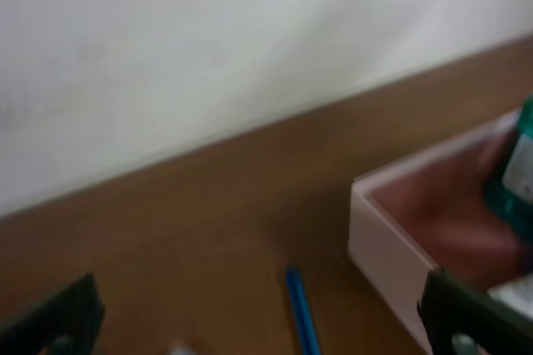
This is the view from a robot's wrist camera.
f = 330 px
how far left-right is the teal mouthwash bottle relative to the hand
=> 0.231 m to the right
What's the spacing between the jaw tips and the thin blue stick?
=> 0.226 m
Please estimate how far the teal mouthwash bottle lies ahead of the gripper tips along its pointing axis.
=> 0.183 m
